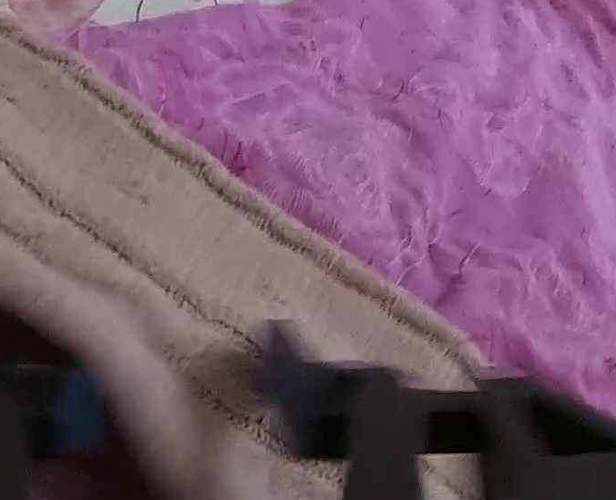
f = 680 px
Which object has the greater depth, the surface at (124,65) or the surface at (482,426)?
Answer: The surface at (124,65)
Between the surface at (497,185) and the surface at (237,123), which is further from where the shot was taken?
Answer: The surface at (497,185)
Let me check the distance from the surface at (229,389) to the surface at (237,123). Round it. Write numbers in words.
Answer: Eleven centimetres
